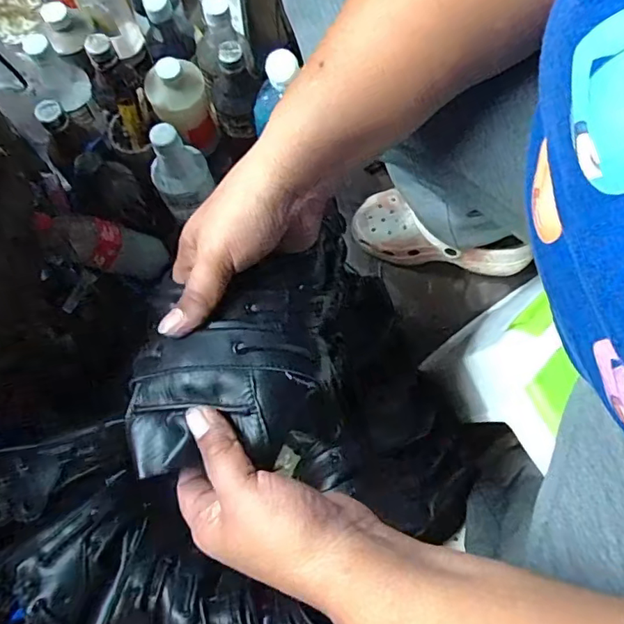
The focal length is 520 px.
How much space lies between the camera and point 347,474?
510 millimetres

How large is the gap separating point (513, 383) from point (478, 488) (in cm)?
12.6

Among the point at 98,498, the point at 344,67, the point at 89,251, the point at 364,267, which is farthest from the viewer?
the point at 364,267

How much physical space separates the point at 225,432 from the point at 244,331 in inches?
2.37

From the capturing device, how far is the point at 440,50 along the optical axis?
0.876 feet

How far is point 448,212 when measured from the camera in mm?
577

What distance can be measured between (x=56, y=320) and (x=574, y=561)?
1.953ft

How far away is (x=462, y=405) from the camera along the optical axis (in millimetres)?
577

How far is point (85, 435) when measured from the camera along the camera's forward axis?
1.789 ft

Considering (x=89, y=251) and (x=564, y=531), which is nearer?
(x=564, y=531)

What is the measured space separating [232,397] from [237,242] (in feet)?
0.282

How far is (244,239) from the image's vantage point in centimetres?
28.8

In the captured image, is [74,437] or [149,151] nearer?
[74,437]

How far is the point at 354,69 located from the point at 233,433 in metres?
0.198

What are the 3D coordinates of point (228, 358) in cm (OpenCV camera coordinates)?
(-4.8, 2.6, 29.6)

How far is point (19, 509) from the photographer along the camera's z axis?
525 millimetres

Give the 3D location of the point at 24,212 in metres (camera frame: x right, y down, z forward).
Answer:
(-0.324, -0.112, 0.586)

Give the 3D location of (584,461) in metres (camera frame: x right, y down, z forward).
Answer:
(0.171, 0.094, 0.327)

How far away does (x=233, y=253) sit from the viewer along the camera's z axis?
0.290 m

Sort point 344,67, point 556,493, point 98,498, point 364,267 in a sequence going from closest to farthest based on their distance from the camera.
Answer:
point 344,67, point 556,493, point 98,498, point 364,267

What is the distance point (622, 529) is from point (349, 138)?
261 millimetres

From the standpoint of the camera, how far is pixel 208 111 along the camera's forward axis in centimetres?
66.6
